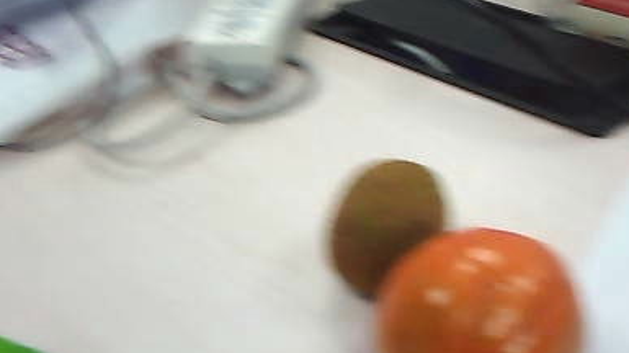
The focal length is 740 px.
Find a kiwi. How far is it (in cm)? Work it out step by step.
Pixel: (391, 210)
Endpoints: (335, 266), (430, 172)
Apparent span = sqrt((430 - 335)^2 + (266 - 172)^2) = 134 px
True span: about 6.3 cm
Distance = focal length * true span / apparent span = 740 * 6.3 / 134 = 34.8 cm
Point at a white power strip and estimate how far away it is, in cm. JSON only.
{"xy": [242, 35], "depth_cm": 49.8}
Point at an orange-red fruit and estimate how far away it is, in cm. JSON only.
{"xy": [477, 308], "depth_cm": 24.8}
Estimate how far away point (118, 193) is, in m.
0.442
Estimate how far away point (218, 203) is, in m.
0.424
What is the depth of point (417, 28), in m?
0.542
